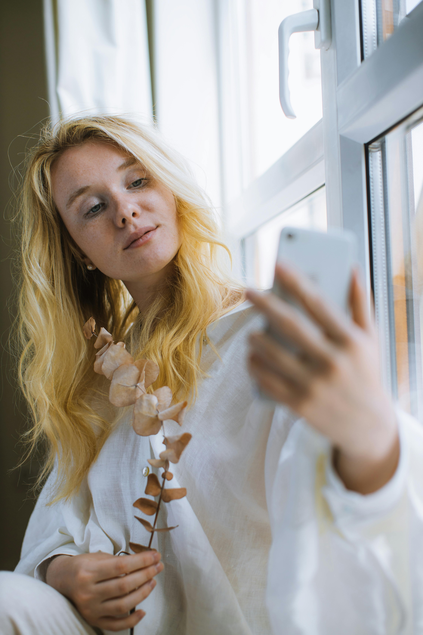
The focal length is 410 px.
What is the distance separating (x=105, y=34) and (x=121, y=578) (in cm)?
123

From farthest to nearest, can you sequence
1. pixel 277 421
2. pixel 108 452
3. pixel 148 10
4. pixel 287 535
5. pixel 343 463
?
1. pixel 148 10
2. pixel 108 452
3. pixel 277 421
4. pixel 287 535
5. pixel 343 463

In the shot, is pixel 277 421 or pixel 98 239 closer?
pixel 277 421

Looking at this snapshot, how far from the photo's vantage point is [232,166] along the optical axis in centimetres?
130

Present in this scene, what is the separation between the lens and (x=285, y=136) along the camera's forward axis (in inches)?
41.6

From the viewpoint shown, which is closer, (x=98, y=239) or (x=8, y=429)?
(x=98, y=239)

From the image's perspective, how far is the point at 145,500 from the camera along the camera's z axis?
43cm

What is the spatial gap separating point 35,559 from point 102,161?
754mm

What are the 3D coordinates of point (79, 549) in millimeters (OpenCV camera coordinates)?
(-232, 406, 720)

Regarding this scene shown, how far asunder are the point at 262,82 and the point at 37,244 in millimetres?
760

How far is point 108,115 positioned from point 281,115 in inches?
18.1

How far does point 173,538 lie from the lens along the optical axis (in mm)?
601

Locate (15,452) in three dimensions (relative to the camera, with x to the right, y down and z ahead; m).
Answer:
(-0.60, 0.41, 1.26)

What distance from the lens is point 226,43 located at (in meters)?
1.22

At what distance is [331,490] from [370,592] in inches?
4.2

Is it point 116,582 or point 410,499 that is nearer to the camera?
point 410,499

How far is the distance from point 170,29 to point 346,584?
131cm

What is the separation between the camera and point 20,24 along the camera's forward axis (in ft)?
4.00

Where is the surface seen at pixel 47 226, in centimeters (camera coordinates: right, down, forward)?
(-38, -21, 95)

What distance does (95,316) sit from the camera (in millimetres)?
1043

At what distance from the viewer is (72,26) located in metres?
1.06

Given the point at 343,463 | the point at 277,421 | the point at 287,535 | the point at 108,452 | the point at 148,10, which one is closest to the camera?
the point at 343,463

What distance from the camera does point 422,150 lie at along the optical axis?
0.54m
